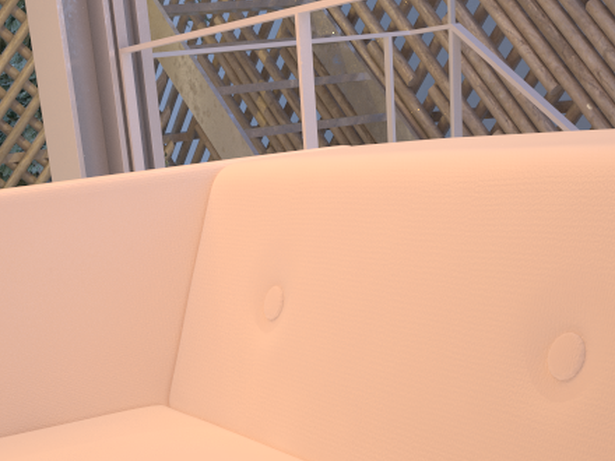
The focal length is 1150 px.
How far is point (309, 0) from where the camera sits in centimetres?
367

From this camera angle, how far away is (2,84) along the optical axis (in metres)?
5.43

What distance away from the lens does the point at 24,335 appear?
0.73m

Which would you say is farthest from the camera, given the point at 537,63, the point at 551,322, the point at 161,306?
the point at 537,63

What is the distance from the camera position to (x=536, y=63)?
3.06 meters

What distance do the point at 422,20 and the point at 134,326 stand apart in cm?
276

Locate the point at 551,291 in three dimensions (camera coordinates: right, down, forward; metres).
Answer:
(0.10, 0.03, 0.50)

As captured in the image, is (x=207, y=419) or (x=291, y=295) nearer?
(x=291, y=295)

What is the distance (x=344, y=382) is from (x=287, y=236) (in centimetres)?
11

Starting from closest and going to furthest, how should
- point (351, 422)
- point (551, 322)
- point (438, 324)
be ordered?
1. point (551, 322)
2. point (438, 324)
3. point (351, 422)

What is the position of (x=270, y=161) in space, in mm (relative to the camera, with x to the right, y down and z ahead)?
(-23, -38, 743)

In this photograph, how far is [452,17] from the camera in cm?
322

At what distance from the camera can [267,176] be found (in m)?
0.73

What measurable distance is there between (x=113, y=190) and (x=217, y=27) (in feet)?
3.37

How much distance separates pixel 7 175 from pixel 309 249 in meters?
5.09

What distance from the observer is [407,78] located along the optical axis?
341 centimetres

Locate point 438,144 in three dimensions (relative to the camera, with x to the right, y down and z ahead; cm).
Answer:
(7, -4, 67)

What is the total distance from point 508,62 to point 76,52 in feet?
4.67

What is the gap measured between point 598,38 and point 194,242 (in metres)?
2.27

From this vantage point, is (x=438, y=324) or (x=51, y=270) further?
(x=51, y=270)

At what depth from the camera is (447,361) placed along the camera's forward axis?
54 cm

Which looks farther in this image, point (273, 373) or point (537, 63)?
point (537, 63)

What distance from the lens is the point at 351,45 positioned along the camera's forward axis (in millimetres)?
3555
